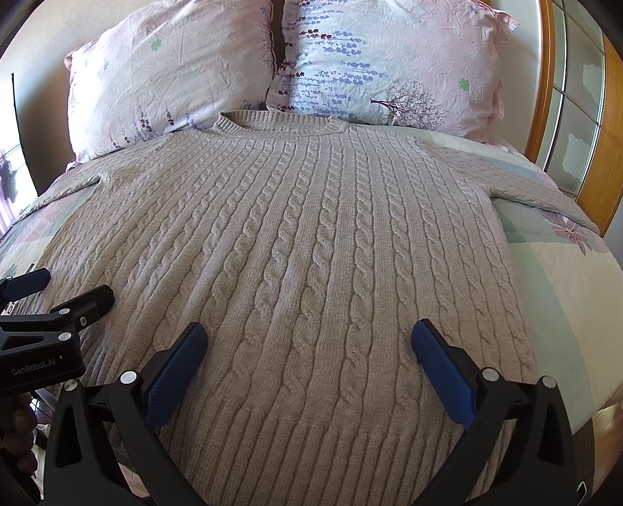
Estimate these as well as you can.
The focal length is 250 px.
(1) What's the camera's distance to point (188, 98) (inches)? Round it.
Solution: 13
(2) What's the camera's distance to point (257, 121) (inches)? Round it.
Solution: 15
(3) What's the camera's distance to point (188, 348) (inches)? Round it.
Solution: 3
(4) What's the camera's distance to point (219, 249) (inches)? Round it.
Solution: 6
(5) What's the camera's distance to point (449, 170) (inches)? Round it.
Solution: 10
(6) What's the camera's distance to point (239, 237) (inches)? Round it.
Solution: 6
